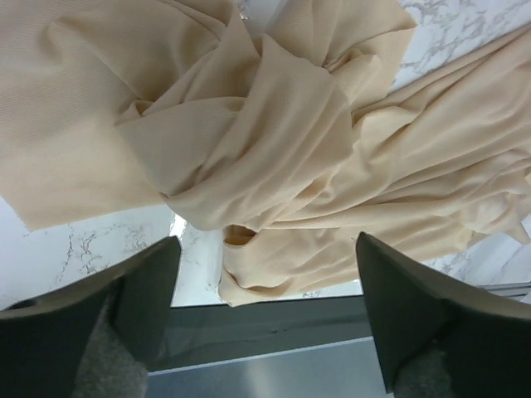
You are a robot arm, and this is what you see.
Q1. L/R offset to the bunched leg fabric at x=249, y=141 from the tips?
A1. 0.3 inches to the left

Q2. What's the approach distance from the fingertips to the bunched leg fabric at x=249, y=141?
A2. 1.5 inches

